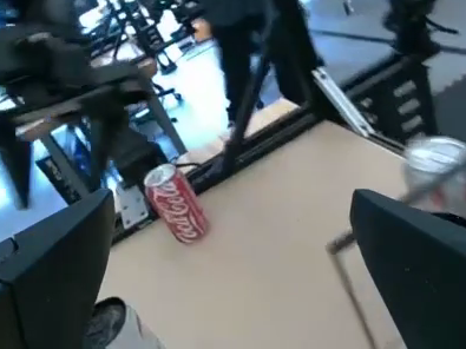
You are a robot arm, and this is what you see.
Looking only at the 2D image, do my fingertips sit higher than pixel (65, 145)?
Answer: No.
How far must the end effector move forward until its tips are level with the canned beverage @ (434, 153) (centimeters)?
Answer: Roughly 24.8 cm.
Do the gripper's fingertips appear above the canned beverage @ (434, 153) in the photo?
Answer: No.
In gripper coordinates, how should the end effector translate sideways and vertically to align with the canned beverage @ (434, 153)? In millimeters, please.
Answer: Move the gripper 220 mm to the right and 83 mm down.
